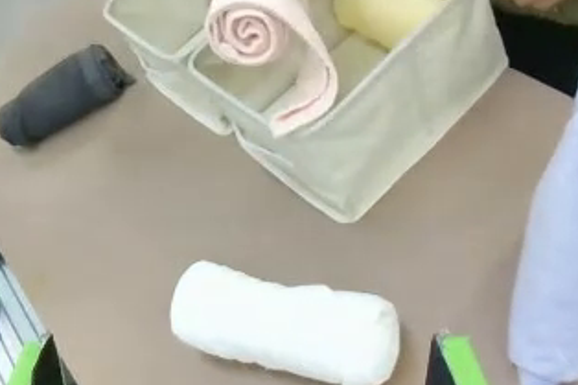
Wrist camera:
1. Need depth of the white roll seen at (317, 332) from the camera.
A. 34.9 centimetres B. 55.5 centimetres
B.
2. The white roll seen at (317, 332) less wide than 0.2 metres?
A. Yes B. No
A.
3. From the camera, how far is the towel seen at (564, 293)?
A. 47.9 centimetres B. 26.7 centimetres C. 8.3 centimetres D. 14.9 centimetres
A.
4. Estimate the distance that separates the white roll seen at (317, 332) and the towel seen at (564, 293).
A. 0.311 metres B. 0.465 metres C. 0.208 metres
C.
